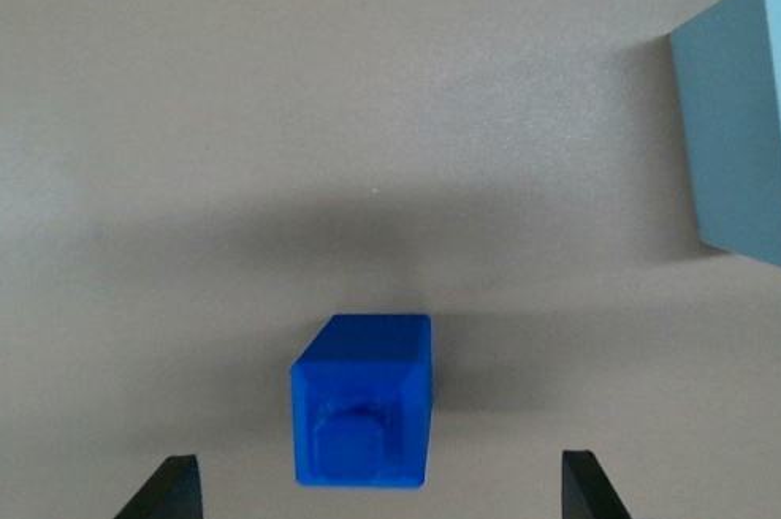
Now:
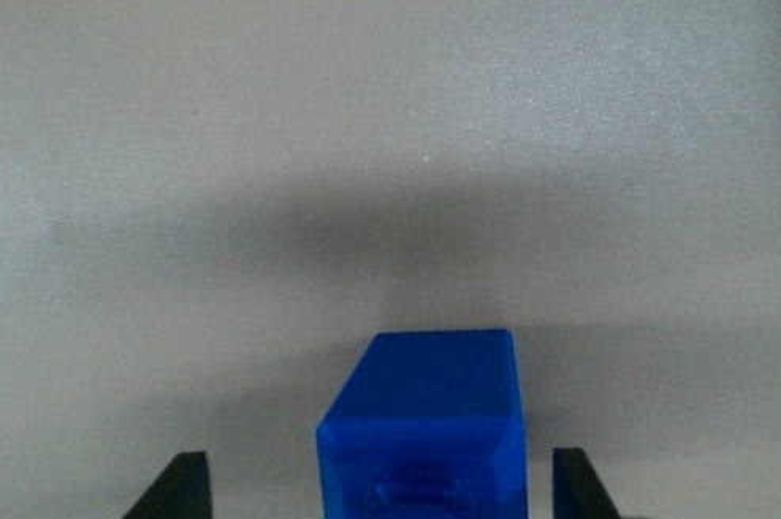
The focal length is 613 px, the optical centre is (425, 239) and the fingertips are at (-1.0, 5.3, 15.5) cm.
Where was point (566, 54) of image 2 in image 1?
[475, 123]
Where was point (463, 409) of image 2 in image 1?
[388, 358]
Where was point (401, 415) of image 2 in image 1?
[347, 360]
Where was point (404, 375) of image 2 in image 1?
[351, 340]
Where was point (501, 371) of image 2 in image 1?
[415, 335]
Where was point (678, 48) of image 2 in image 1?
[552, 124]
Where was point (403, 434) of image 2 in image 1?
[347, 371]
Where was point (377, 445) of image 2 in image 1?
[331, 377]
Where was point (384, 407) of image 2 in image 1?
[336, 356]
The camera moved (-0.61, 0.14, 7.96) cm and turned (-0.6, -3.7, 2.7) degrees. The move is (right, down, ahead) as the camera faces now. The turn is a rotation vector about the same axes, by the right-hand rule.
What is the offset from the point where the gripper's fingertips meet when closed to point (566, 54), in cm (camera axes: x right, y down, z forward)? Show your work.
Match in image 1: (475, 123)
Lens distortion: small
Corrected for the turn = (475, 123) rotated by (0.6, 3.7, -2.7) degrees = (510, 112)
Parallax in y = 112 - 54 = 58 px
Pixels from centre = 112 - 239 = -127 px
Depth = (focal length × move down - pixels from centre × move ahead) / parallax = (613 × 0.14 - (-127) × 7.96) / 58 = (85.82 - (-1010.92)) / 58 = 1096.74 / 58 = 18.9 cm
Right of the camera = (x - centre x) × depth / focal length = (566 - 425) × 18.9 / 613 = 4.3 cm
Down from the camera = (y - centre y) × depth / focal length = (54 - 239) × 18.9 / 613 = -5.7 cm
From the fingertips = (right, down, depth) - fingertips = (4.3, -5.7, 18.9) - (-1.0, 5.3, 15.5) = (5.3, -11.0, 3.4) cm
Is that point where the fingertips would close? no
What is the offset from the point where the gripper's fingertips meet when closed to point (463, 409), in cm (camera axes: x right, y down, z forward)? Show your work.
Match in image 1: (388, 358)
Lens distortion: small
Corrected for the turn = (388, 358) rotated by (0.6, 3.7, -2.7) degrees = (433, 352)
Parallax in y = 352 - 409 = -57 px
Pixels from centre = 352 - 239 = 113 px
Depth = (focal length × move down - pixels from centre × move ahead) / parallax = (613 × 0.14 - 113 × 7.96) / (-57) = (85.82 - 899.48) / (-57) = -813.66 / (-57) = 14.3 cm
Right of the camera = (x - centre x) × depth / focal length = (463 - 425) × 14.3 / 613 = 0.9 cm
Down from the camera = (y - centre y) × depth / focal length = (409 - 239) × 14.3 / 613 = 4.0 cm
From the fingertips = (right, down, depth) - fingertips = (0.9, 4.0, 14.3) - (-1.0, 5.3, 15.5) = (1.9, -1.3, -1.2) cm
Is that point where the fingertips would close? maybe
